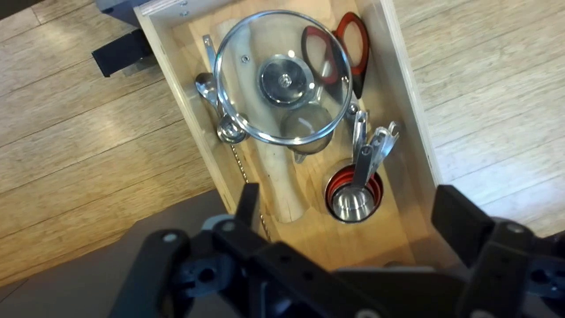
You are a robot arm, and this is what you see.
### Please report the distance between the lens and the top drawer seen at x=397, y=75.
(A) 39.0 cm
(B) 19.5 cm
A

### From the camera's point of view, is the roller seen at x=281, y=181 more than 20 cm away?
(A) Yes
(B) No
A

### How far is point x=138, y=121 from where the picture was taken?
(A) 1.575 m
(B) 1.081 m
B

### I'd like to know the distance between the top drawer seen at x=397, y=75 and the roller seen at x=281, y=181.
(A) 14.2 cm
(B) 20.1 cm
B

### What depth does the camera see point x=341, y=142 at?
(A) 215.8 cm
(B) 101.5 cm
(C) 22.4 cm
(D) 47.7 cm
D

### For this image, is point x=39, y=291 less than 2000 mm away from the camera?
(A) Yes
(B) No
A

